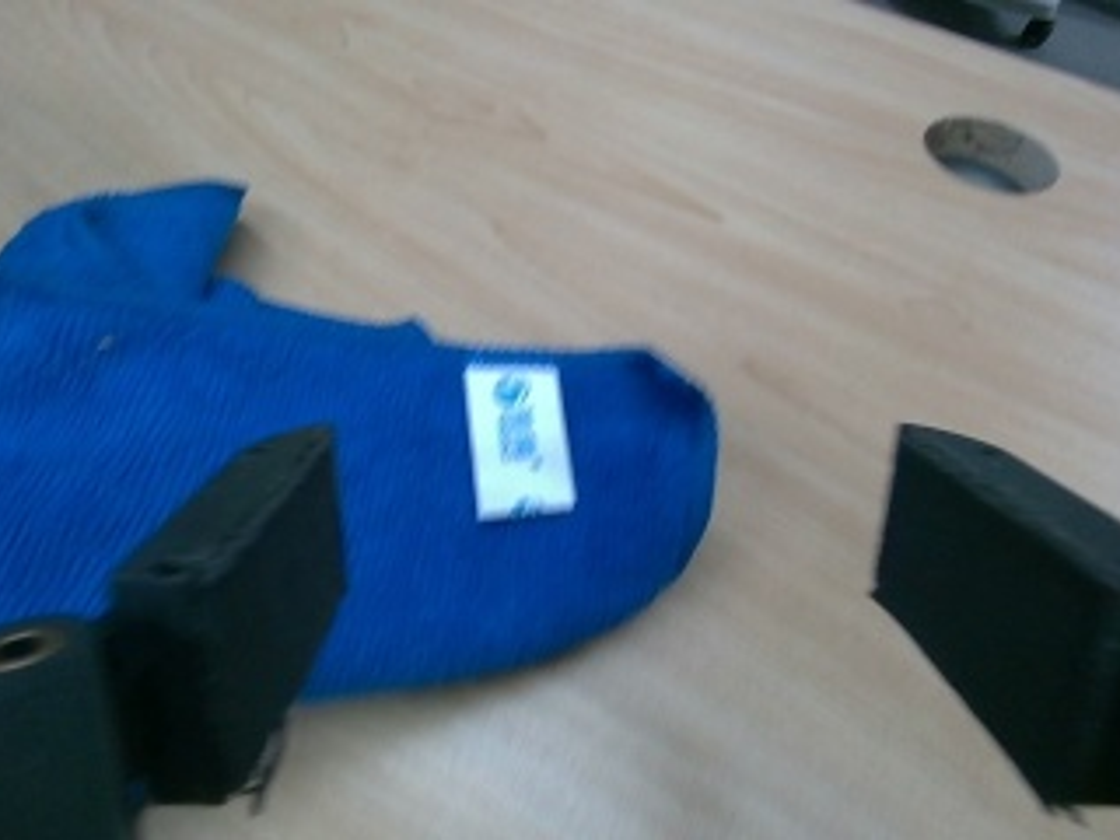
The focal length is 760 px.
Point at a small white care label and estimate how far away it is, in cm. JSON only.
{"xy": [516, 411], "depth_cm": 16.9}
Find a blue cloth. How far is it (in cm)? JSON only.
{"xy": [47, 379], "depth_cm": 16.9}
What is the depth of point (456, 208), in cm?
24.8
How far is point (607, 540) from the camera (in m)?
0.159
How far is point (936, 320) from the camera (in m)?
0.230
